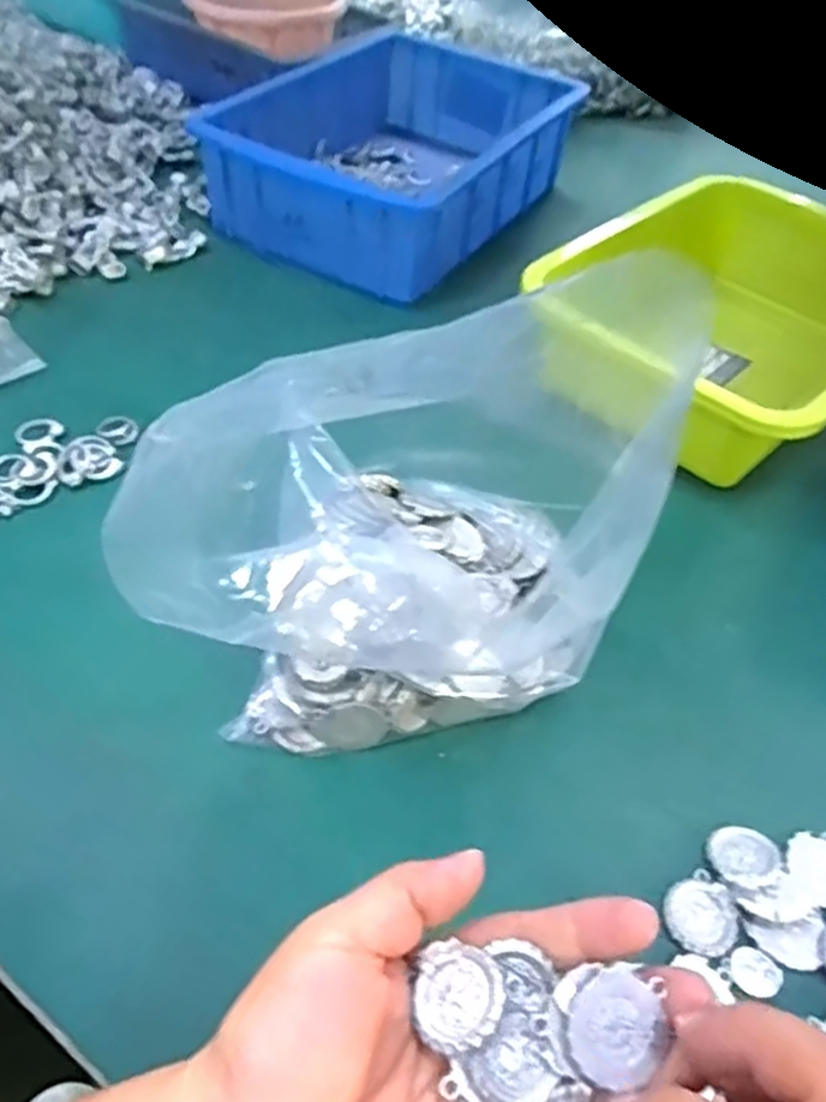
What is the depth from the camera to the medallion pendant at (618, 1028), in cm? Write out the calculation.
Edges: (620, 961), (620, 1095)
Physical size across the line of sight ≈ 3.7 cm
Size in pixels = 1095 − 961 = 134 px
Focal length ≈ 830 px
Depth = focal length × physical size / size in pixels = 830 × 3.7 / 134 = 22.9 cm
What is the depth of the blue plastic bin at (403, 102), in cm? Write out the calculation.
Edges: (188, 120), (572, 120)
Physical size across the line of sight ≈ 31.6 cm
Size in pixels = 572 − 188 = 384 px
Depth = focal length × physical size / size in pixels = 830 × 31.6 / 384 = 68.3 cm
